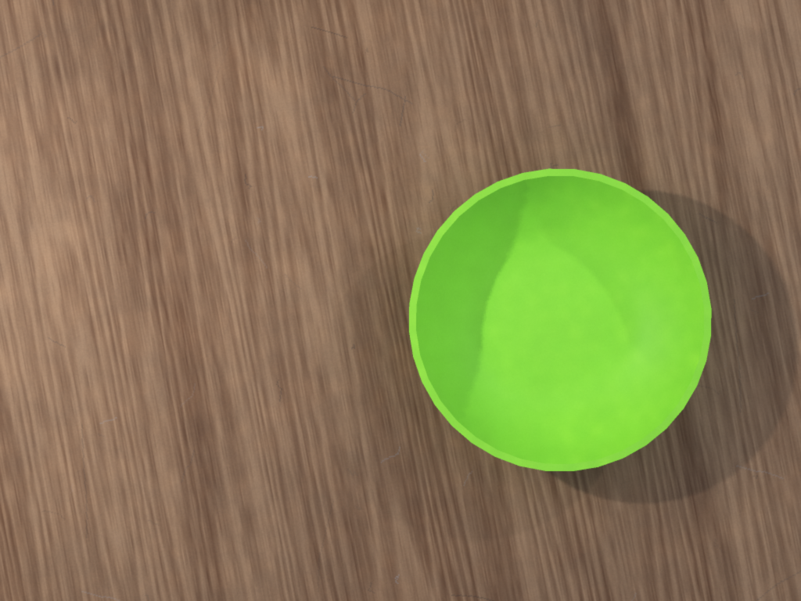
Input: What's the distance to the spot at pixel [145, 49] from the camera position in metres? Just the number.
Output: 0.685
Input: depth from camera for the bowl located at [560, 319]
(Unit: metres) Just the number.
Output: 0.677
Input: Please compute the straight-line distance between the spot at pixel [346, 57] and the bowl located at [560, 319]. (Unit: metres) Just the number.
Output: 0.149
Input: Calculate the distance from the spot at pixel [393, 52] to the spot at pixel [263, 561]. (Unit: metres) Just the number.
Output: 0.231
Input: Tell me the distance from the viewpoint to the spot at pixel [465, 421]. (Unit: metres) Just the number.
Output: 0.654
